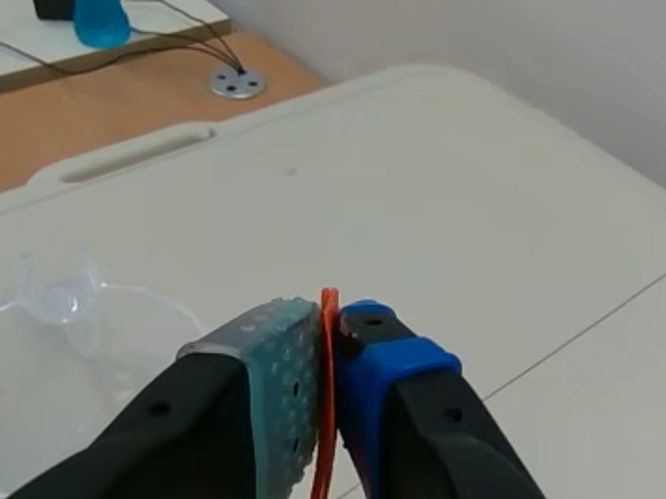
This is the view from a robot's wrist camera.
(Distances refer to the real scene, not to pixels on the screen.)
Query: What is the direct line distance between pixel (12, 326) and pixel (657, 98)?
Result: 21.1 inches.
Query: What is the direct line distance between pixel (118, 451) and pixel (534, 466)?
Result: 11.1 inches.
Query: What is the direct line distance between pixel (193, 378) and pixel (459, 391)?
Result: 1.4 inches.
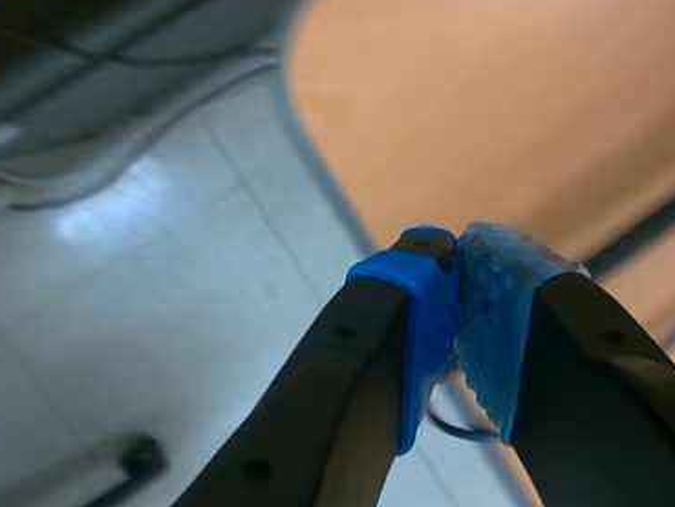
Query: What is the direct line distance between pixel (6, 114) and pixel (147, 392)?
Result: 25.8 inches.
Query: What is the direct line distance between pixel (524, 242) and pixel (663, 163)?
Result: 9.7 inches.
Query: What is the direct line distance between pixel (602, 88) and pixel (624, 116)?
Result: 0.7 inches.
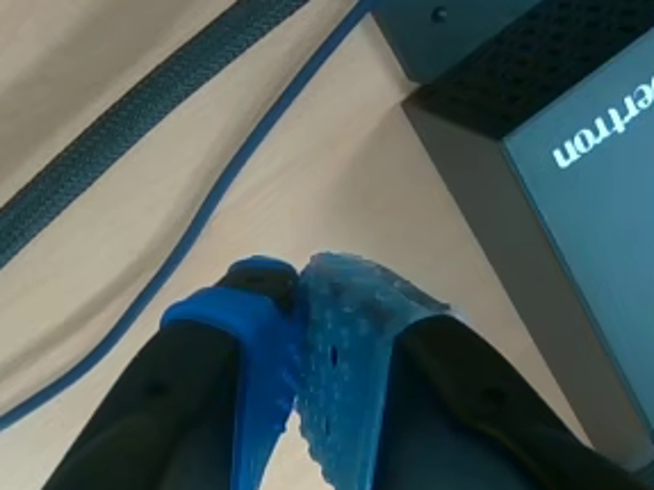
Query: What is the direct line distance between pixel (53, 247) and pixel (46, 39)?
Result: 3.0 inches.
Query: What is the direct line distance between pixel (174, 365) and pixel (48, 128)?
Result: 9.6 inches.
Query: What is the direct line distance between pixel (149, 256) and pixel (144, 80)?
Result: 3.0 inches.
